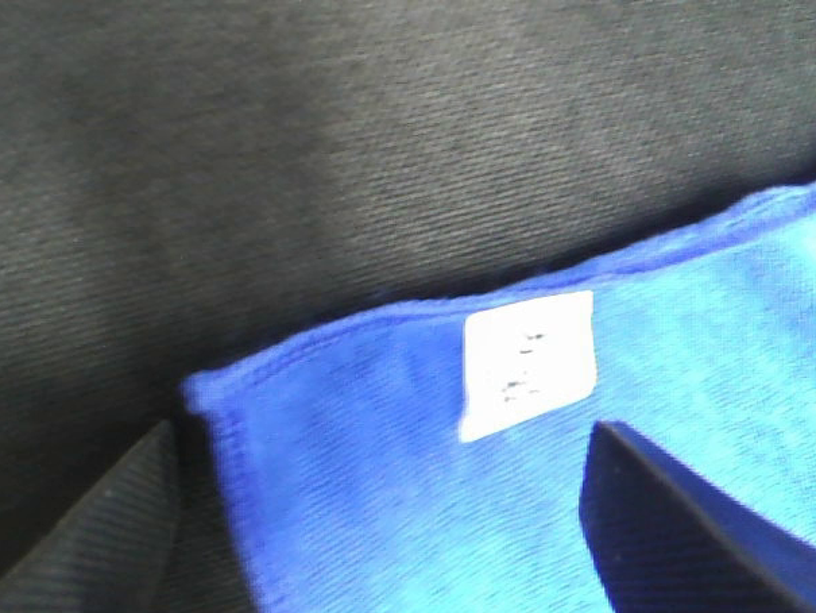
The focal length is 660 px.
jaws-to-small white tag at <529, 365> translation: right: 31 mm / up: 9 mm / forward: 24 mm
